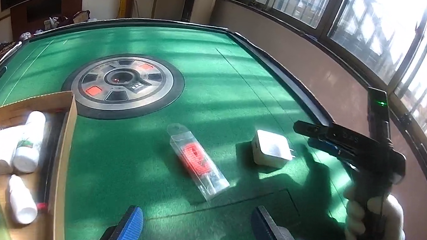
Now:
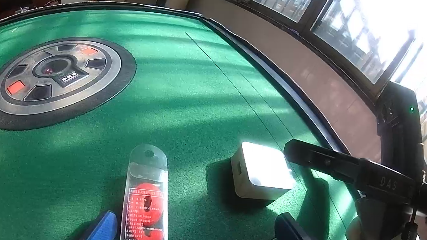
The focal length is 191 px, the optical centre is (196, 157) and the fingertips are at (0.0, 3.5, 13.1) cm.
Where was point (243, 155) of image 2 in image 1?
[258, 137]
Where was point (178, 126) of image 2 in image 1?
[217, 120]
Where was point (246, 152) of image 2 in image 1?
[259, 134]
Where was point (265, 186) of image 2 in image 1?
[272, 156]
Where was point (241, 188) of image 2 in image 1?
[256, 157]
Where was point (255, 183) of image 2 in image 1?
[265, 153]
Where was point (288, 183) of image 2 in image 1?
[289, 155]
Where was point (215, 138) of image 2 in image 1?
[241, 128]
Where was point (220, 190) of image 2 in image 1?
[244, 159]
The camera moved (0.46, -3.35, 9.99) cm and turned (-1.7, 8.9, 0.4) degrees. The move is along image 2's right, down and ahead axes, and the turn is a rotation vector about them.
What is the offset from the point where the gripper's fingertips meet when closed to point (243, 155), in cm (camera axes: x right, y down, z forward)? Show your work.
Same point in image 1: (258, 137)
Lens distortion: too large to triangulate
Depth by eye: about 15.5 cm
Right of the camera = (x - centre x) * depth / focal length = (243 - 196) * 15.5 / 191 = 3.8 cm
Down from the camera = (y - centre y) * depth / focal length = (155 - 157) * 15.5 / 191 = -0.2 cm
From the fingertips = (right, down, depth) - fingertips = (3.8, -0.2, 15.5) - (0.0, 3.5, 13.1) = (3.8, -3.7, 2.4) cm
If I closed now, would that point be between the fingertips? no
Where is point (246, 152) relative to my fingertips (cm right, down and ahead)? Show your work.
Same point in image 1: (259, 134)
Lens distortion: small
With the camera's turn undone = (259, 134) rotated by (1.7, -8.9, -0.4) degrees = (227, 129)
Shift in y = 129 - 152 = -23 px
Pixels from centre = 129 - 157 = -28 px
Depth = (focal length * move down - pixels from centre * move ahead) / shift = (191 * (-3.35) - (-28) * 9.99) / (-23) = (-639.85 - (-279.72)) / (-23) = -360.13 / (-23) = 15.7 cm
Right of the camera = (x - centre x) * depth / focal length = (246 - 196) * 15.7 / 191 = 4.1 cm
Down from the camera = (y - centre y) * depth / focal length = (152 - 157) * 15.7 / 191 = -0.4 cm
From the fingertips = (right, down, depth) - fingertips = (4.1, -0.4, 15.7) - (0.0, 3.5, 13.1) = (4.1, -3.9, 2.6) cm
If I closed now, would that point be between the fingertips? no
